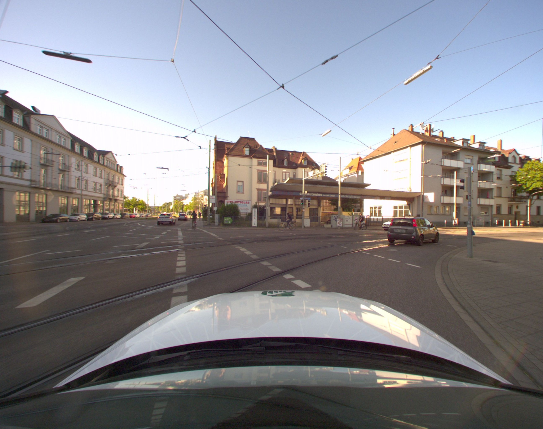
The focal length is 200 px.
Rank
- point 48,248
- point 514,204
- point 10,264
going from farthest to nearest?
point 514,204
point 48,248
point 10,264

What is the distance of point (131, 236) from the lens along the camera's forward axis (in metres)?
12.8

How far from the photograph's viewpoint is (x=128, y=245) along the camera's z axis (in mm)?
9289

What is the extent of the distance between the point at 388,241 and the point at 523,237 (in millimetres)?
12853

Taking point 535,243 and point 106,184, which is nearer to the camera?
point 535,243

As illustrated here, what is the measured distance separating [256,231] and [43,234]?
47.5ft

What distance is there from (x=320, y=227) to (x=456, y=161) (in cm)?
2622

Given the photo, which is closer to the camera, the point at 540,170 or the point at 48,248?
the point at 48,248

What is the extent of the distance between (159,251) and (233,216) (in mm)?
16393

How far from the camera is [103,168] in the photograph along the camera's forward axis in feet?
176

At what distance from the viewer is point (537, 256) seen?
8147 mm

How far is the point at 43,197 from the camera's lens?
33.8 metres

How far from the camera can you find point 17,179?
95.4 ft

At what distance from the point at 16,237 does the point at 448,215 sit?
46978mm

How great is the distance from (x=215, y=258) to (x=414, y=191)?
34146mm

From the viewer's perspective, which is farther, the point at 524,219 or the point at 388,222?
the point at 524,219

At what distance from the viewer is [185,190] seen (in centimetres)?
6030

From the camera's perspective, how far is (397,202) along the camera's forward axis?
33897 millimetres

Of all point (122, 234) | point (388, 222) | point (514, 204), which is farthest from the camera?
point (514, 204)

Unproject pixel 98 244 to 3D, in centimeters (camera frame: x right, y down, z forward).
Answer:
(-803, 142, 926)

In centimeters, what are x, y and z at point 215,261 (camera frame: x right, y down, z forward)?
(-187, 149, 635)

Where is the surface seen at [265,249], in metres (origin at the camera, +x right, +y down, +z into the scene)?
(-0.42, 1.49, 8.44)

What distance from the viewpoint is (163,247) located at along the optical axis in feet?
29.1
